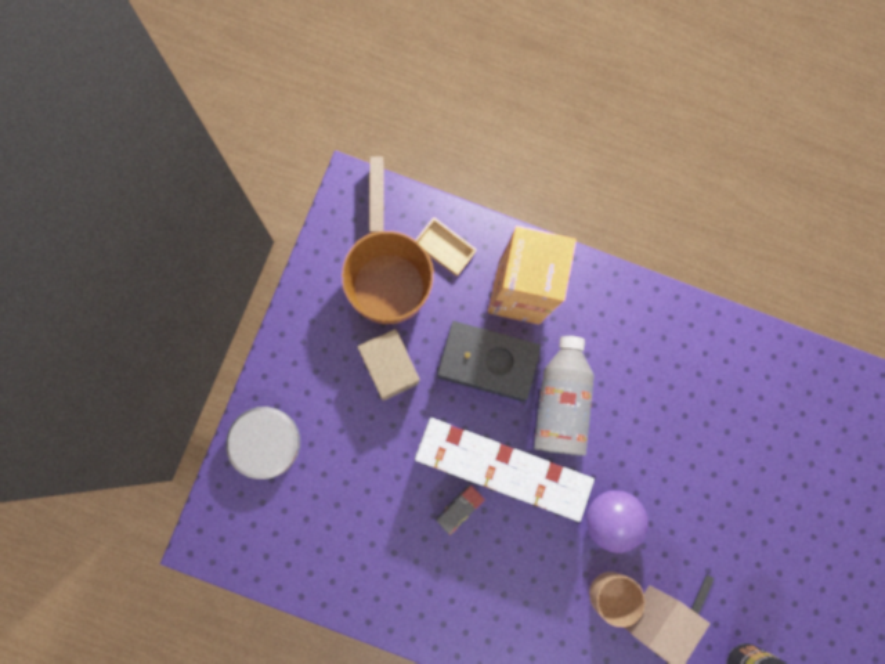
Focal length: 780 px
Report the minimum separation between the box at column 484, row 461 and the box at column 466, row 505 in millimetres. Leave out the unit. 5
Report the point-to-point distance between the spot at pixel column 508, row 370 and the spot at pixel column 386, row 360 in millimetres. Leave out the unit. 152
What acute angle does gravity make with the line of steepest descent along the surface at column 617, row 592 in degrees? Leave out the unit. 90
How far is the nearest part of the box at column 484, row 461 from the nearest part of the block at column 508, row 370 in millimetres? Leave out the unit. 55
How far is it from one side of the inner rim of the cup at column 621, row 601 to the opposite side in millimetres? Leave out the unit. 55
